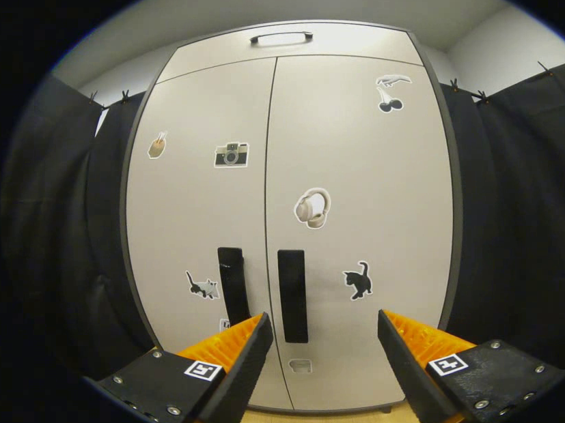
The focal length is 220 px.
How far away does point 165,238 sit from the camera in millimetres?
308

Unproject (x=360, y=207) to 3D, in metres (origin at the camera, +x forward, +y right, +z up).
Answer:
(0.271, 0.101, 0.007)

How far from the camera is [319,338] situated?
28.0 cm

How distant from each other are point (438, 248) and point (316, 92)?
32.2 cm

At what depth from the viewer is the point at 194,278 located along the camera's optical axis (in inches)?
11.94

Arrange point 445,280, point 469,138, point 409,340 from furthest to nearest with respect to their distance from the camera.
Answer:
point 469,138
point 445,280
point 409,340

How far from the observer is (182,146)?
12.06 inches

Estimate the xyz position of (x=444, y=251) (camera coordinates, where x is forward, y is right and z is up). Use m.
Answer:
(0.248, 0.231, -0.067)

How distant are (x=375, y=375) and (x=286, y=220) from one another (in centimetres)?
36.5

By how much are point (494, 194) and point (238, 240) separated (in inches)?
21.70

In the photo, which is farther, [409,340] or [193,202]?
[193,202]

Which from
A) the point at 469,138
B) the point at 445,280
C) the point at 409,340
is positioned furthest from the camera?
the point at 469,138

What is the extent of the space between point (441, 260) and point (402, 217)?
10.2 cm

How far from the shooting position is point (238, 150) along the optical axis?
0.963 feet

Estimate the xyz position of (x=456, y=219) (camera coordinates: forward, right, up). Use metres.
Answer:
(0.243, 0.248, -0.012)

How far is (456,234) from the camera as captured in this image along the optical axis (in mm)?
242

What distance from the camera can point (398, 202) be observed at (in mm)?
263

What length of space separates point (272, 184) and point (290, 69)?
0.747ft

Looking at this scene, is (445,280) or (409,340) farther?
(445,280)

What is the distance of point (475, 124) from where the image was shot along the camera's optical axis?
0.337 meters

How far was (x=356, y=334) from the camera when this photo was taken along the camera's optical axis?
0.885 feet

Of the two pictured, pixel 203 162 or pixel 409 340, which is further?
pixel 203 162

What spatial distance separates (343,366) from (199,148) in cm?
46.5
